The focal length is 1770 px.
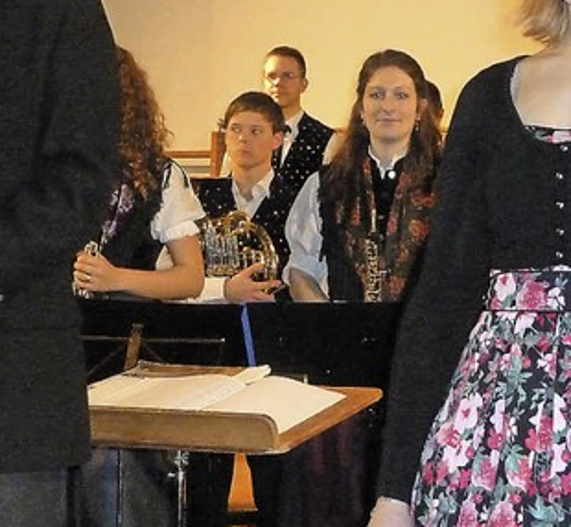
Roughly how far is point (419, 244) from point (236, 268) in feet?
2.38

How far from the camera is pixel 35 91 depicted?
2.35 metres

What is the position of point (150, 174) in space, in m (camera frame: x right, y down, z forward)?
(-0.34, -0.22, 4.43)

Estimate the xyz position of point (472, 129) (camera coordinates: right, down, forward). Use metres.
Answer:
(0.22, -0.16, 2.07)

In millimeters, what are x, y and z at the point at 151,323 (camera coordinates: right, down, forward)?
(-296, 133, 3919)

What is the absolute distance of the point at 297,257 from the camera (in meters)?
5.13

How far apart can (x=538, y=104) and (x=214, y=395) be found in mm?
1141

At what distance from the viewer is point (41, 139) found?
235 centimetres

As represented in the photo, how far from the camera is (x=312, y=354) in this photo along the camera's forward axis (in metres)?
4.16

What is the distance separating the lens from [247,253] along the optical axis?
17.5ft

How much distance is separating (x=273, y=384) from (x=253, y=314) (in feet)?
3.06

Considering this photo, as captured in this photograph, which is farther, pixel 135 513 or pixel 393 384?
pixel 135 513

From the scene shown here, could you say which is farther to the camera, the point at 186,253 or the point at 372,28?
the point at 372,28

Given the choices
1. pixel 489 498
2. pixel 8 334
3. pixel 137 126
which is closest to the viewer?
pixel 489 498

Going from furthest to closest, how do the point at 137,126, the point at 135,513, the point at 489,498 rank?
the point at 137,126 > the point at 135,513 > the point at 489,498

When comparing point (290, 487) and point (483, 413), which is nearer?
point (483, 413)

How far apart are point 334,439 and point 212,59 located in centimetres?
498

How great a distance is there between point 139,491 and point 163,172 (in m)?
1.03

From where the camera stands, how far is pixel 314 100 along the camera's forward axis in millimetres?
8649

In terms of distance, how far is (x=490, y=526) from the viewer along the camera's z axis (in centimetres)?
187

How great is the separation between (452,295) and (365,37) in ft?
21.7

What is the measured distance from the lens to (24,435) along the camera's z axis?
226 centimetres

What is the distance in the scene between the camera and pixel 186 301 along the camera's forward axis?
4.43 meters
